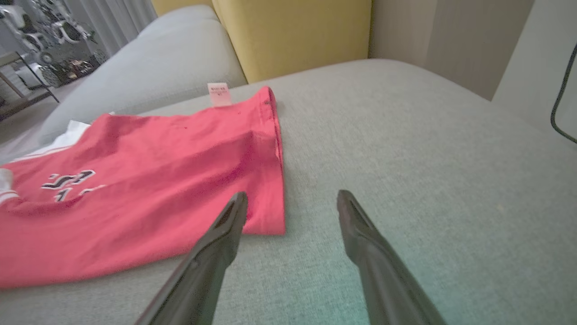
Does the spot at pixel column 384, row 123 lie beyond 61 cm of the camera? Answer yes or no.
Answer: No
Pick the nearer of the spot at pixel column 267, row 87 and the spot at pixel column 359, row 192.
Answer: The spot at pixel column 359, row 192
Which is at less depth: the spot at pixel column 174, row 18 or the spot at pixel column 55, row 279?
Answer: The spot at pixel column 55, row 279
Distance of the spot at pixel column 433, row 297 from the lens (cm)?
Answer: 13.3 cm
